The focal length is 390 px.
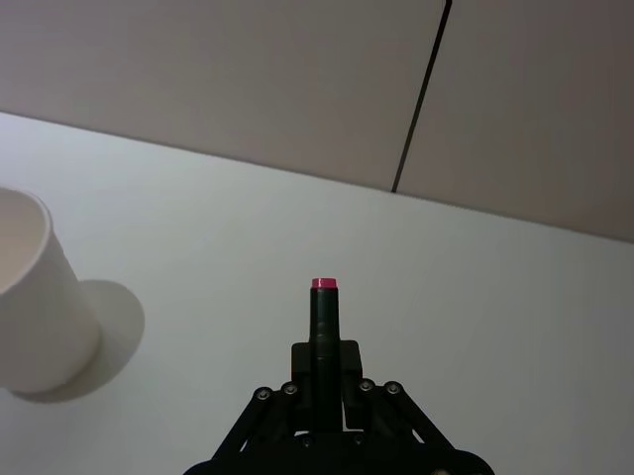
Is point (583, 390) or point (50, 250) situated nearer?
point (50, 250)

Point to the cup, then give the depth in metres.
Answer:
[30, 298], 0.191 metres

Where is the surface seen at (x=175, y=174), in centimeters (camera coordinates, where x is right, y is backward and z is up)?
(-13.5, -38.2, 6.2)

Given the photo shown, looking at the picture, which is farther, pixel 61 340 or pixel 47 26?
pixel 47 26

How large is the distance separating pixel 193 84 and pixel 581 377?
39.5 cm

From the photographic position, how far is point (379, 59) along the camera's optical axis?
0.962 feet

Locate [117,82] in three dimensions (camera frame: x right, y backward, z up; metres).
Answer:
(-0.191, -0.377, 0.152)

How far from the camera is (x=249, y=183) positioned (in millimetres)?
378

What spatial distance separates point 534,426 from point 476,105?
23.3cm

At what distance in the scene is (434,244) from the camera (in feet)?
1.124

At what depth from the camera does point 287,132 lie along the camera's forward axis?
1.210ft

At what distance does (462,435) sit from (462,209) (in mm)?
201

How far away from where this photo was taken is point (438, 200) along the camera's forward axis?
0.382 metres

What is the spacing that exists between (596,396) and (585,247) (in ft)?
0.446

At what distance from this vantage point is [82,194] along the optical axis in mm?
361

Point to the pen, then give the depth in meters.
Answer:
[324,312], 0.159 meters

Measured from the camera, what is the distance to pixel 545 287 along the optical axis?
321mm

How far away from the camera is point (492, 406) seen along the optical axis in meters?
0.263

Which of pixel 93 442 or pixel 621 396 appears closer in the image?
pixel 93 442
